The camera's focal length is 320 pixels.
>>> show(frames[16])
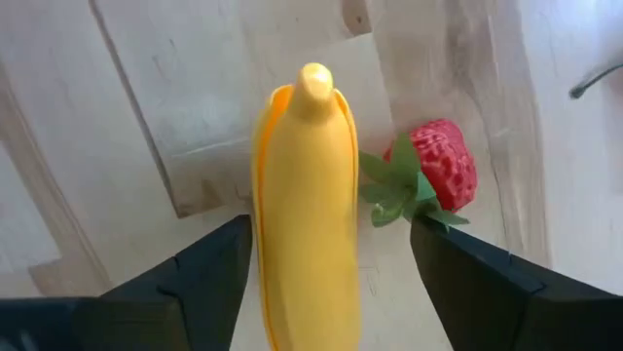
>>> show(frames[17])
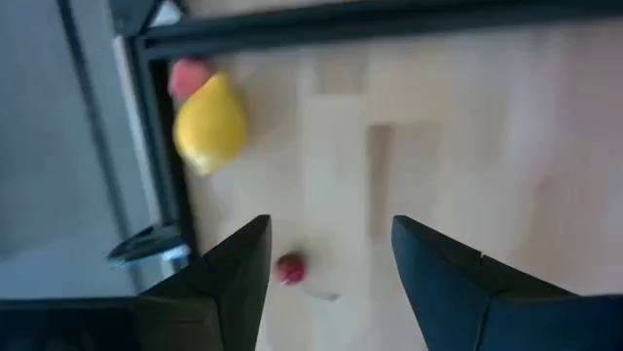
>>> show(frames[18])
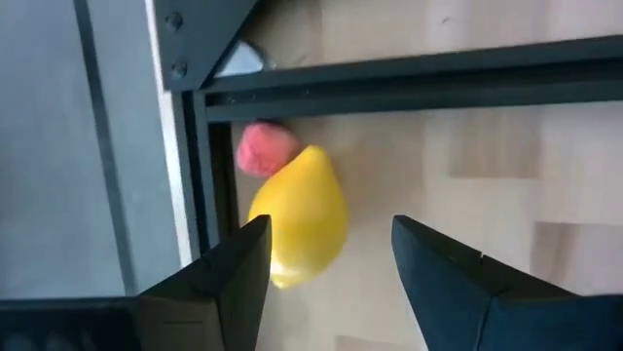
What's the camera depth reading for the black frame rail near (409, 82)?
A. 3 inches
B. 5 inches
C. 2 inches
B.
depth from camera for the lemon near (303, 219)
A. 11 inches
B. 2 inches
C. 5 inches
C.
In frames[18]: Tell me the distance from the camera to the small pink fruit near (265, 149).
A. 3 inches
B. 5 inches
B.
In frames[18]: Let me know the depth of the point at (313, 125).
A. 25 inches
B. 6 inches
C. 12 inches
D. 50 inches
B.
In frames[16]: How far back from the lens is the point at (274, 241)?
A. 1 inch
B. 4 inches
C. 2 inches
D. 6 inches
B.
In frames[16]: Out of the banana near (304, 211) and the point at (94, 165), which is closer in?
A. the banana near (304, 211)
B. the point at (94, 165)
A.
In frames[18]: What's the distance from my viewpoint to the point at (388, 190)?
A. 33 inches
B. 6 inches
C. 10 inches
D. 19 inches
B.
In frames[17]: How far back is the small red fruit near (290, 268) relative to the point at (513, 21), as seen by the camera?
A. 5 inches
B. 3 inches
B.
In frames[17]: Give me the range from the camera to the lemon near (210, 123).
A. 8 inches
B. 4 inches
A.
